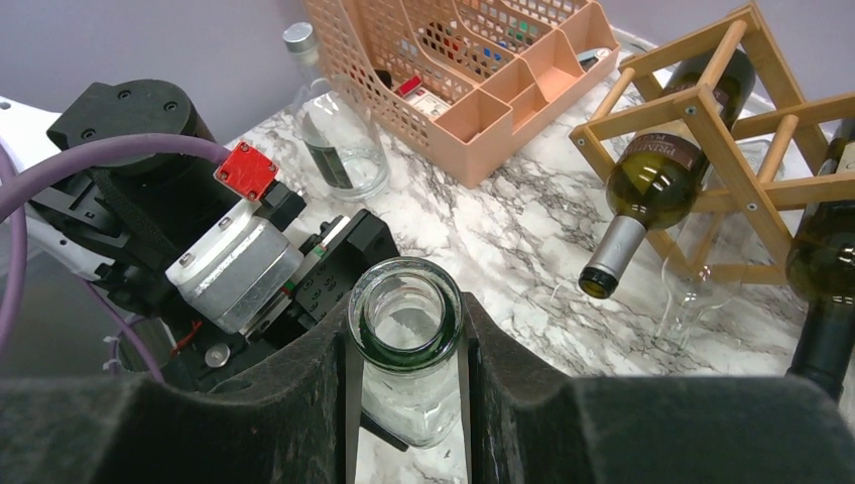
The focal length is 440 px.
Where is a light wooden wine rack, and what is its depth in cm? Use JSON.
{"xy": [755, 196], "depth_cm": 34.8}
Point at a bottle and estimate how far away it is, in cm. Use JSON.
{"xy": [663, 163], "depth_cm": 35.8}
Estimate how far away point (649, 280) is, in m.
0.500
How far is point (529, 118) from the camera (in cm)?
62.7
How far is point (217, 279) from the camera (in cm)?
16.0
